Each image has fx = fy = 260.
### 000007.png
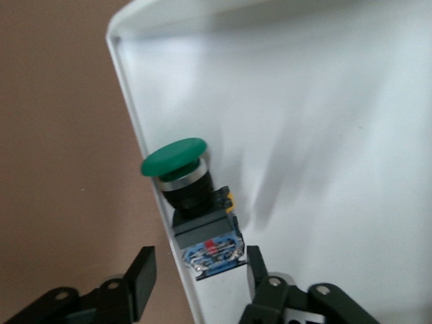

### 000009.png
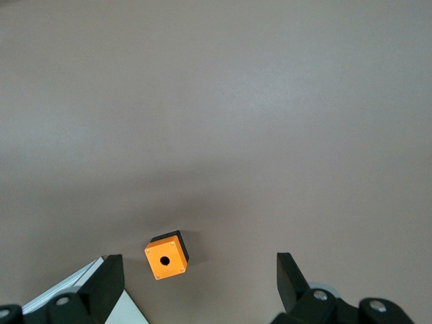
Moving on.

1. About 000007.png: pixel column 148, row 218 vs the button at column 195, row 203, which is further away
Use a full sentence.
In terms of distance to the camera, between pixel column 148, row 218 and the button at column 195, row 203 the larger belongs to pixel column 148, row 218.
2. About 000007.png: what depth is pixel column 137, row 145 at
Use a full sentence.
The distance from the camera to pixel column 137, row 145 comes out to 9.7 inches.
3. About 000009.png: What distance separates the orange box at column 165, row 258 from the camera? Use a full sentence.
The orange box at column 165, row 258 lies at roughly 23.6 inches from the camera.
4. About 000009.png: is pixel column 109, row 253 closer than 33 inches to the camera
yep
